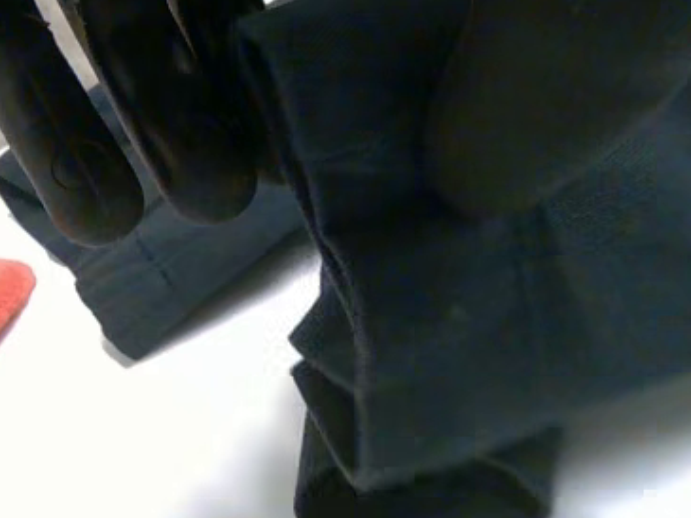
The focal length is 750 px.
How far does point [228, 360] sit from point [601, 443]? [cm]
Answer: 12.9
Camera-to-point [207, 467] range? [cm]
Answer: 23.0
Tell me how far into the scene point [42, 507] sits, measured from the camera. [cm]
Answer: 24.1
Please compute the straight-line distance between point [207, 467] and point [637, 420]. [cm]
Answer: 12.4
